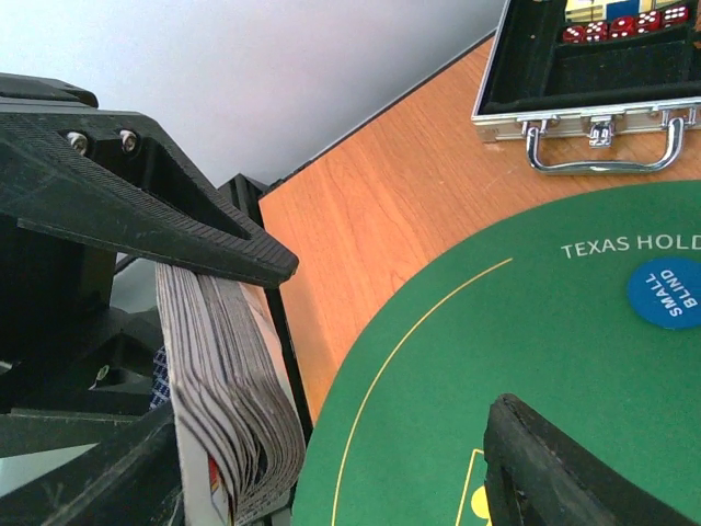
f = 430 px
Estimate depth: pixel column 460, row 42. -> Approximately 52.1 centimetres.
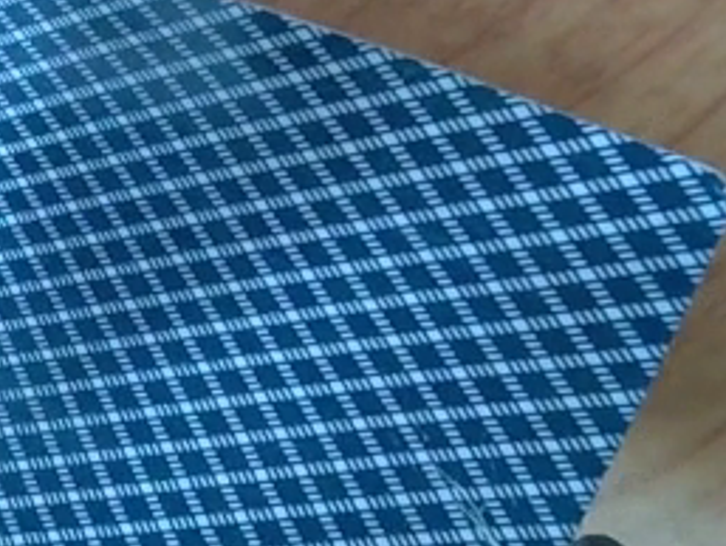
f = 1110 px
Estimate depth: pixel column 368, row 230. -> Approximately 9.4 centimetres.
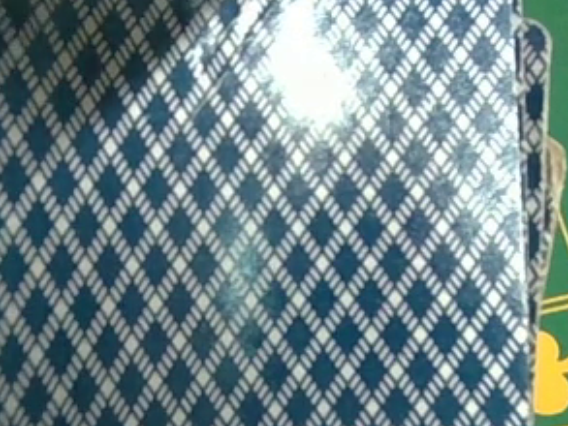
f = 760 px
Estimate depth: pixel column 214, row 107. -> Approximately 6.3 centimetres.
